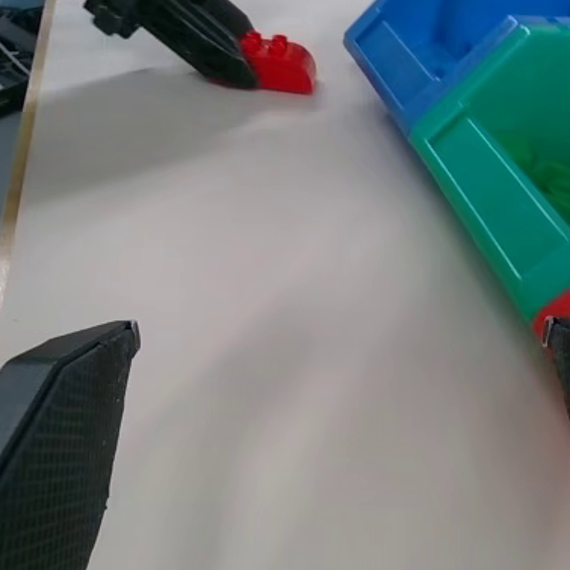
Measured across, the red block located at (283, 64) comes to 3.9 cm.
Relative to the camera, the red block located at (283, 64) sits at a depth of 33.8 cm.
